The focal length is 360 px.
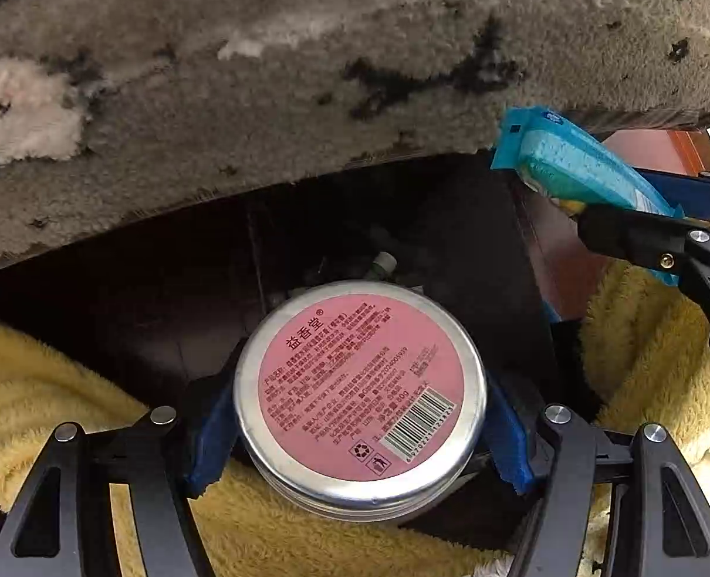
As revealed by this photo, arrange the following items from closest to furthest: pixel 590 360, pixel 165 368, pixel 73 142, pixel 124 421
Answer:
pixel 73 142 → pixel 124 421 → pixel 590 360 → pixel 165 368

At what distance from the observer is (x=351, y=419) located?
8.1cm

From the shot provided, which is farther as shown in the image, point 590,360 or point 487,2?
point 590,360

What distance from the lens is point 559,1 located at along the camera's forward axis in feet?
0.32

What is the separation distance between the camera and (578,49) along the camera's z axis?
0.420ft

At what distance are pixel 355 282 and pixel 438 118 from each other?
0.11 meters

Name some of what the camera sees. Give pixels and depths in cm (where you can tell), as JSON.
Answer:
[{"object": "packet", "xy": [567, 161], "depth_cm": 10.3}, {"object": "yellow fluffy rug", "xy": [303, 566]}, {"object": "dark bin", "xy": [391, 249]}, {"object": "pink label", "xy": [362, 390], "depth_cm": 8.5}, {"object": "grey fleece bed cover", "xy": [303, 37], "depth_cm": 9.7}]

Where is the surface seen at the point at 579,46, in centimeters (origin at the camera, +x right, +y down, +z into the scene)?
(11.5, -12.0, 12.6)

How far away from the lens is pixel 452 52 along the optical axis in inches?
4.79

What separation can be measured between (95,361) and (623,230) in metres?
0.48

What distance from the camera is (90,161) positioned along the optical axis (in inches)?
4.27

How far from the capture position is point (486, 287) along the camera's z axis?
24.6 cm

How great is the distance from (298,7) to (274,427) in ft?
0.39

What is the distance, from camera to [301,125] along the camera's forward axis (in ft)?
0.48

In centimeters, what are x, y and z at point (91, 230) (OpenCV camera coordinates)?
(-13.6, -2.5, 14.8)

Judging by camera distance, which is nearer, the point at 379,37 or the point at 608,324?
the point at 379,37

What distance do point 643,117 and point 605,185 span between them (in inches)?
9.35

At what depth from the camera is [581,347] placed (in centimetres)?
30.1
